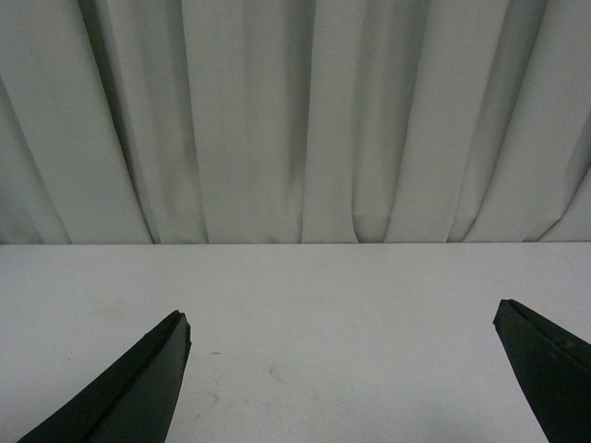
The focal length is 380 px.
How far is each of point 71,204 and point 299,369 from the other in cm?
40.2

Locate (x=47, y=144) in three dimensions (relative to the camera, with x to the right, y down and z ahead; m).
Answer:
(-0.317, -0.099, 0.487)

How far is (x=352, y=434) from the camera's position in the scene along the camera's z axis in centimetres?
33.2

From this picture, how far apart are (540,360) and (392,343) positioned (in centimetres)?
36.3

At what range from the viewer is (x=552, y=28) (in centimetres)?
40.6

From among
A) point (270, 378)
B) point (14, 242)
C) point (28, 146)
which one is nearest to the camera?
point (270, 378)

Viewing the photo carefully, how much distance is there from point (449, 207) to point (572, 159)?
16.5 cm

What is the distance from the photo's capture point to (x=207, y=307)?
47.9 cm

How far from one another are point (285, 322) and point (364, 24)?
1.127 feet

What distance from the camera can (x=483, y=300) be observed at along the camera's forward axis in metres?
0.489

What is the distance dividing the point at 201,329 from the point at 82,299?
17.3 cm

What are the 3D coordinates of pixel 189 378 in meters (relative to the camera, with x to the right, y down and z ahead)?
(-0.108, 0.159, 0.384)

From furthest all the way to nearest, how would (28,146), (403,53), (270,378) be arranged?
(28,146), (403,53), (270,378)

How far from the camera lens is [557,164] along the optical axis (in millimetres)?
492

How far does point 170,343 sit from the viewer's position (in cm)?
8.8

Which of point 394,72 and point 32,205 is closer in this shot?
point 394,72

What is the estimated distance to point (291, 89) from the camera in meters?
0.457

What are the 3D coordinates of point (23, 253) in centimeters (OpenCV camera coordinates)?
(-41.7, 4.9, 58.1)

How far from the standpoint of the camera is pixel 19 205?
1.834 feet

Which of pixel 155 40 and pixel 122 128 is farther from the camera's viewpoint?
pixel 122 128

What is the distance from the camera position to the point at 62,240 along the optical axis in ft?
1.962

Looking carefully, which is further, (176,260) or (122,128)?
(176,260)

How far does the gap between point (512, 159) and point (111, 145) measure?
1.693ft
